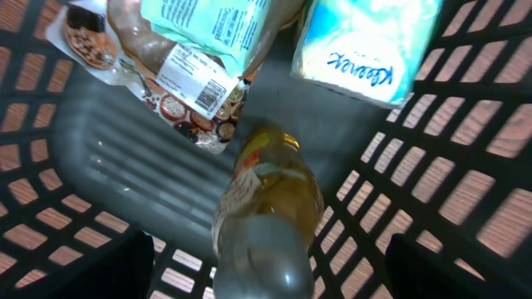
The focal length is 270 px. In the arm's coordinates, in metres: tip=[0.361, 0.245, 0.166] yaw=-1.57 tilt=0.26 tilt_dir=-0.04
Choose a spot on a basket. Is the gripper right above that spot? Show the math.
Basket: pixel (421, 169)
Going straight down, the gripper lands at: (264, 245)
Gap right in the picture ≈ 0.092 m
Gap up in the picture ≈ 0.011 m
Picture right, in the arm's axes = (cos(yaw), sin(yaw)) = (cos(-1.57), sin(-1.57)) = (0.001, -1.000)
Picture up, in the arm's axes = (-sin(yaw), cos(yaw)) = (1.000, 0.001)
Move = gap right × picture right + gap up × picture up = 0.092 × (0.001, -1.000) + 0.011 × (1.000, 0.001) = (0.011, -0.092) m
New position = tip + move = (0.361, 0.245) + (0.011, -0.092) = (0.372, 0.153) m
Length of the move = √(0.011² + (-0.092)²) = 0.093 m
Lined up (within 0.02 m)? 0.093 ≥ 0.02, so no
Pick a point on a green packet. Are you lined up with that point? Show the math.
Green packet: pixel (217, 26)
Going straight down, the gripper lands at: (264, 245)
Gap right in the picture ≈ -0.029 m
Gap up in the picture ≈ 0.094 m
Picture right, in the arm's axes = (cos(yaw), sin(yaw)) = (cos(-1.57), sin(-1.57)) = (0.001, -1.000)
Picture up, in the arm's axes = (-sin(yaw), cos(yaw)) = (1.000, 0.001)
Move = gap right × picture right + gap up × picture up = -0.029 × (0.001, -1.000) + 0.094 × (1.000, 0.001) = (0.094, 0.029) m
New position = tip + move = (0.361, 0.245) + (0.094, 0.029) = (0.455, 0.274) m
Length of the move = √(0.094² + 0.029²) = 0.098 m
Lined up (within 0.02 m)? 0.098 ≥ 0.02, so no
